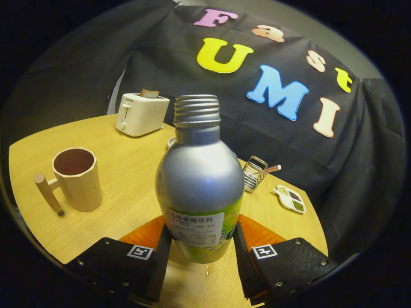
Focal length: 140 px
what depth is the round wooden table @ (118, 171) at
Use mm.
310 millimetres

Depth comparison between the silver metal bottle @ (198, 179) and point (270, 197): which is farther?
point (270, 197)

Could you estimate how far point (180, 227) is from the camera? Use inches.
3.4 inches

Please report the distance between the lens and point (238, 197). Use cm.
8.6 centimetres

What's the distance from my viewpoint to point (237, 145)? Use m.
0.748 metres

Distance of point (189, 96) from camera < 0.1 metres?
yes

